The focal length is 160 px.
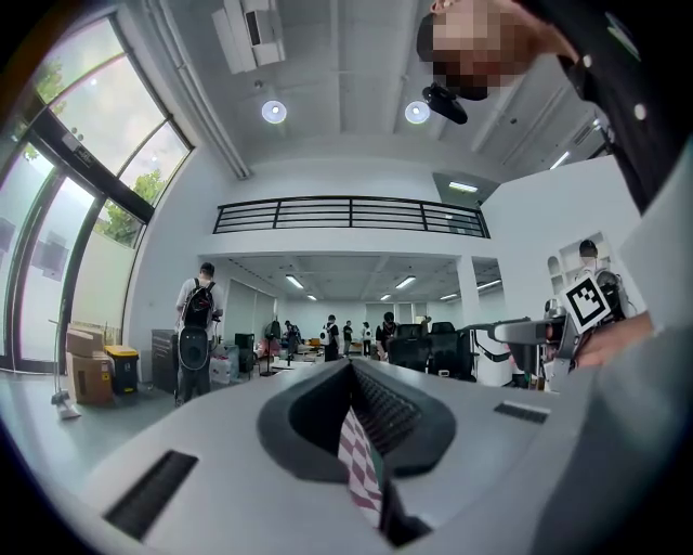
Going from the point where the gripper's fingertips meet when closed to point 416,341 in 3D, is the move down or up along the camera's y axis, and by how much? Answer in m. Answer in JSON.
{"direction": "down", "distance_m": 0.601}

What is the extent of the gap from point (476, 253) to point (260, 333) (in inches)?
269.24

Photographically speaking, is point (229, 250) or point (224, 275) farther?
point (224, 275)

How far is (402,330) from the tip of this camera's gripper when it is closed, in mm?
1694

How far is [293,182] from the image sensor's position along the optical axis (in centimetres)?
341.9

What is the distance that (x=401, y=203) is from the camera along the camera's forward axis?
3.200m

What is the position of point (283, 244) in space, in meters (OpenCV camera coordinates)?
(-1.116, -0.613, 2.731)

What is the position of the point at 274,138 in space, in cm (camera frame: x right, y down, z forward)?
(-198.1, -388.4, 344.1)

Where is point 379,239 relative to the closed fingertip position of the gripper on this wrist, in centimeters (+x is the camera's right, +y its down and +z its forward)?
(56.3, -75.2, 264.4)

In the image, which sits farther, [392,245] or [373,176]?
[373,176]

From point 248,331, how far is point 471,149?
944.7 centimetres

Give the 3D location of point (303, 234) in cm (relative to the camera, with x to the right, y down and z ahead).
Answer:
(-75.6, -78.8, 277.4)

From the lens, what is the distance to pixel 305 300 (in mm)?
6927

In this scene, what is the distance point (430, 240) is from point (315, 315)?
5425mm

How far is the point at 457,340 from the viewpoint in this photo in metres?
2.024

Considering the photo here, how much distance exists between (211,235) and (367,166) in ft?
12.762

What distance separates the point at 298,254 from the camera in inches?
110.19

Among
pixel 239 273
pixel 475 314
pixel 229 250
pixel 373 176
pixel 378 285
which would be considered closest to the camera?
pixel 475 314

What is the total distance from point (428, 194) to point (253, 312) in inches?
244.37

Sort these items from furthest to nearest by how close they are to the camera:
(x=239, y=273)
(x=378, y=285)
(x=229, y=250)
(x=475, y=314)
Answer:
1. (x=378, y=285)
2. (x=239, y=273)
3. (x=229, y=250)
4. (x=475, y=314)

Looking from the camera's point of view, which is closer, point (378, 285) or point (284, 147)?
point (284, 147)

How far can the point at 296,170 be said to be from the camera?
3.523 m

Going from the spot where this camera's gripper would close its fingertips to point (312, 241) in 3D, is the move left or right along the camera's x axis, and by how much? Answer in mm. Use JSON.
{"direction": "left", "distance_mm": 599}

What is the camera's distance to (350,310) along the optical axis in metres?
6.829

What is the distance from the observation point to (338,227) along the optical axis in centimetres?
286.0

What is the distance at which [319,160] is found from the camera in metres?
3.463

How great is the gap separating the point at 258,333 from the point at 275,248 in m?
4.053
